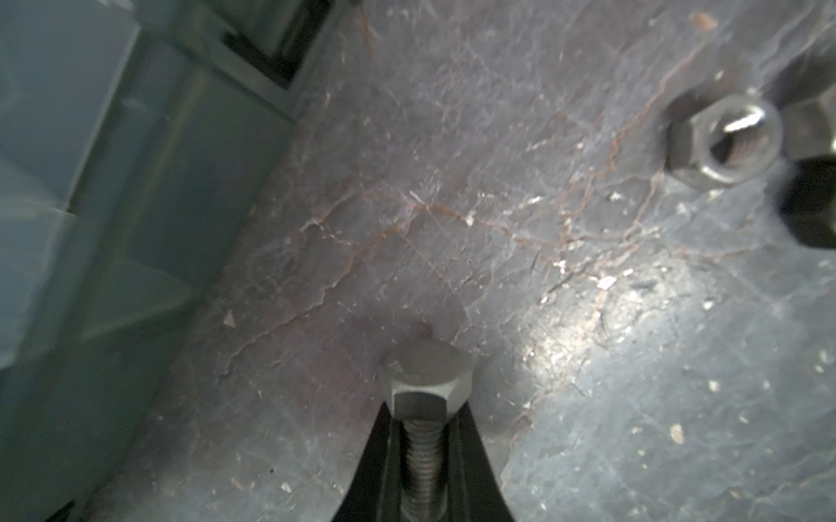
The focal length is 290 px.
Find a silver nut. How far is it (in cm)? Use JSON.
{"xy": [724, 145], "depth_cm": 8.5}
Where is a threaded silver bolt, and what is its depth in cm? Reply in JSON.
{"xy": [422, 493], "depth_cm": 6.3}
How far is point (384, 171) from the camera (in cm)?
10.0
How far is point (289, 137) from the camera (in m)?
0.099
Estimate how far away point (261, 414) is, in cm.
11.6
